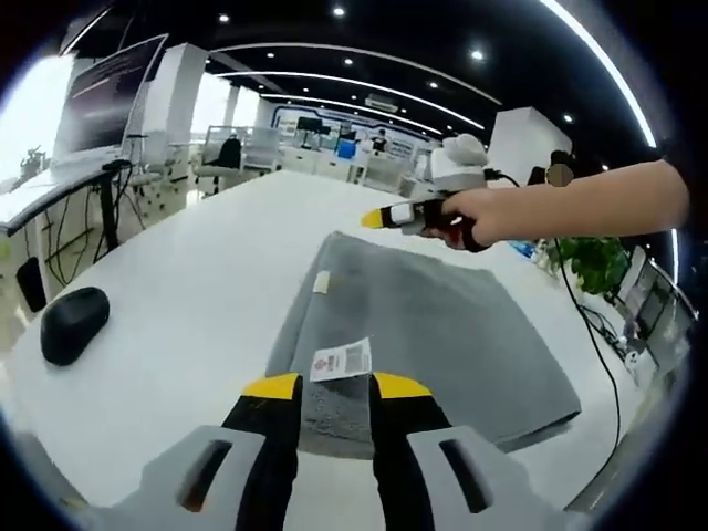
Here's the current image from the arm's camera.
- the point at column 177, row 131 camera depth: 2.67 meters
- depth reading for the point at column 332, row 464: 0.11 meters
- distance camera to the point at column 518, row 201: 0.17 meters
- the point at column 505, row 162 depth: 2.69 meters
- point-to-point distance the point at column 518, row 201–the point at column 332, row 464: 0.26 meters
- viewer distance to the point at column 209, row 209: 0.41 meters
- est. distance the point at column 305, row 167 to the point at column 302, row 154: 0.17 meters
